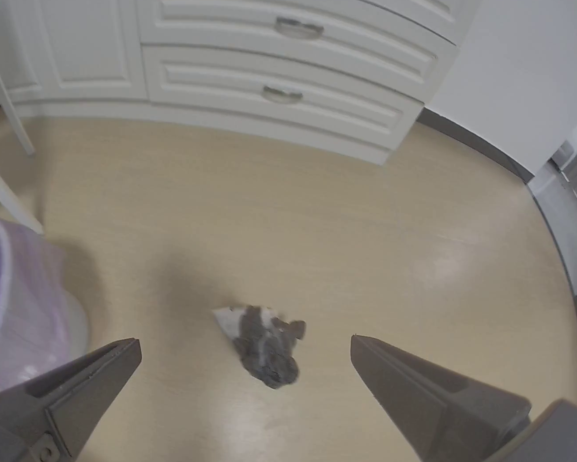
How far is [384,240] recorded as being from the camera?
60.4cm

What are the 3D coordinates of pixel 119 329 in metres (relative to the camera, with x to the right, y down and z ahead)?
(-0.292, 0.179, 0.316)

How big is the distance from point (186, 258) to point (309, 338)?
0.29 meters

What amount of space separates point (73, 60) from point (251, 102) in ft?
1.93

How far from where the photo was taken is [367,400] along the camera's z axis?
14.93 inches

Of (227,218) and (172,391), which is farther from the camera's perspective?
(227,218)

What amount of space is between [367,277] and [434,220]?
0.39m

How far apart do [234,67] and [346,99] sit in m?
0.31

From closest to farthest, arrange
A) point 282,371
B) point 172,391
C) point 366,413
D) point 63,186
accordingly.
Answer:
point 282,371 < point 172,391 < point 366,413 < point 63,186

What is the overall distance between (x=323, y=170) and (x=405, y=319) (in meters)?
0.46

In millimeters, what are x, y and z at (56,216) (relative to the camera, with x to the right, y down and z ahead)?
(-549, -35, 371)

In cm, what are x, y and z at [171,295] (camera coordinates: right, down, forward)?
(-21.3, 12.3, 38.0)

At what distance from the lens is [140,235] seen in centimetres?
42.2

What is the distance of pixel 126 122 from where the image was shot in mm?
601

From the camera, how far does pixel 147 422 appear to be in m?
0.25

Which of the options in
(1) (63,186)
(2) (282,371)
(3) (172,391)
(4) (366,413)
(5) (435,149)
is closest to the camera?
(2) (282,371)

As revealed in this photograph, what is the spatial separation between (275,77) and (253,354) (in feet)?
2.02

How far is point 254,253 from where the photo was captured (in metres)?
0.48

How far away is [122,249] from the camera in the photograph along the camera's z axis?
15.45 inches

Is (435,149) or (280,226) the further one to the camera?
(435,149)

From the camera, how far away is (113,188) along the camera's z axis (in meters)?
0.46

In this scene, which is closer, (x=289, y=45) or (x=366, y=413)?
(x=366, y=413)

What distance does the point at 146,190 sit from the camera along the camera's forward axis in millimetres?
485
